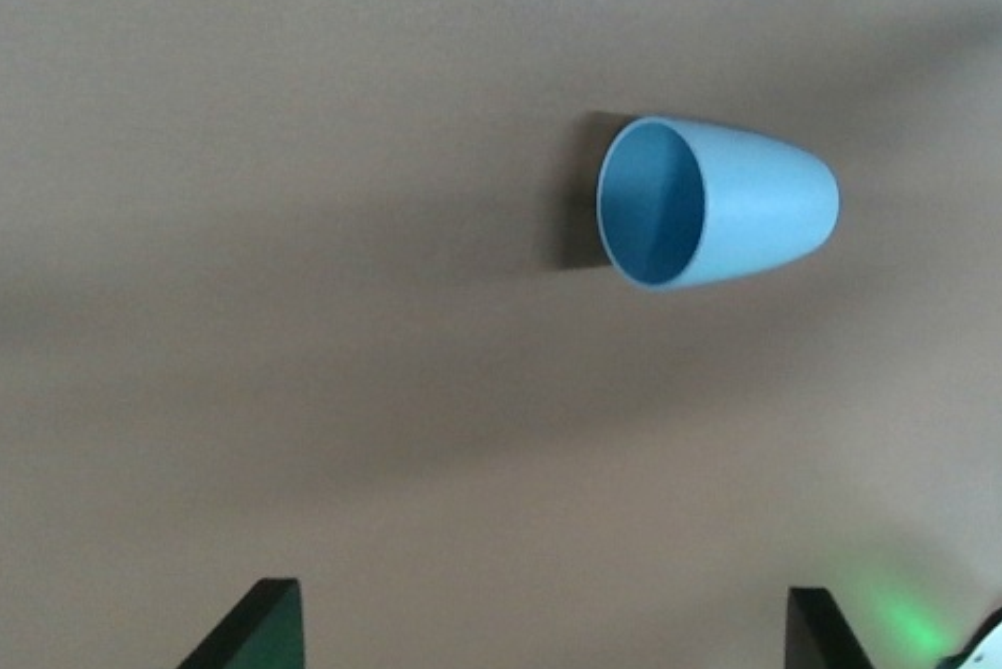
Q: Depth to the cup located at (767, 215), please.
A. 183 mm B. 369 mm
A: B. 369 mm
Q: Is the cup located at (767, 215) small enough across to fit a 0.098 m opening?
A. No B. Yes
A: B. Yes
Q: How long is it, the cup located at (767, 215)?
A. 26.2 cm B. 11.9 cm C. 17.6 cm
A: B. 11.9 cm
